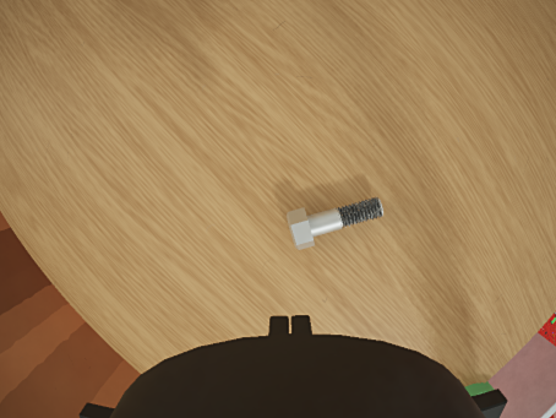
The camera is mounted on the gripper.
(1) What's the forward offset of point column 538, row 147 from the fingertips along the tool axis?
Solution: 0.122 m
(2) In this camera frame, is point column 538, row 147 above or below where the gripper is pointing, i.e. should it move up or down?
Solution: up
(3) With depth held fixed, what translation aligns the gripper with the bolt at column 330, row 221?
Solution: right 0.029 m; up 0.022 m
